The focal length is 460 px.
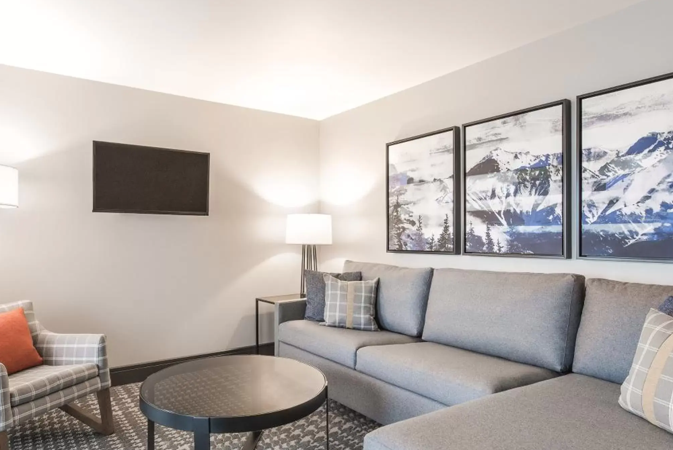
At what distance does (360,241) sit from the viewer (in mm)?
4311

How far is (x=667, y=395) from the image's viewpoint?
166 cm

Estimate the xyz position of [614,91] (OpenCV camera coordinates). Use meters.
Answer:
(1.48, -0.71, 2.66)

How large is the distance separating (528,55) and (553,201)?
0.95 m

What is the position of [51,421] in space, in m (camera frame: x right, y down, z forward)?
(-1.81, 1.25, 2.71)

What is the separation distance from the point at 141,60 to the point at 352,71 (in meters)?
1.50

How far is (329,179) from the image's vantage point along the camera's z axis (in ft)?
15.3

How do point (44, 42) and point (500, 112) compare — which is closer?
point (44, 42)

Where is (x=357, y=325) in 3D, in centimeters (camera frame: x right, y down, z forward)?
(14, 74, 334)

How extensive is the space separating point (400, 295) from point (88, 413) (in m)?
2.28

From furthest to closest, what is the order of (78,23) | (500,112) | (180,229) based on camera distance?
1. (180,229)
2. (500,112)
3. (78,23)

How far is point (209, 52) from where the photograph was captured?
3.01m

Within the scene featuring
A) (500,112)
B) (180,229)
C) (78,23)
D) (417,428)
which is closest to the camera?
(417,428)

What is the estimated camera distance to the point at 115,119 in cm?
355

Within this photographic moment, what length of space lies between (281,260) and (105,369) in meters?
2.16

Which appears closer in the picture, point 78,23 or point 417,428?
point 417,428

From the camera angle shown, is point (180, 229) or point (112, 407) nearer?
point (112, 407)

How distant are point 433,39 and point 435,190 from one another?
3.70ft

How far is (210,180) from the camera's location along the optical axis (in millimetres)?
4016

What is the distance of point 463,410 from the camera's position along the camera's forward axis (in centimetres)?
179

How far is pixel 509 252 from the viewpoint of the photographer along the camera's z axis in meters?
3.14

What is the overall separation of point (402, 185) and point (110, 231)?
2.39 m

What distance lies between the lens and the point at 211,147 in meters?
4.05
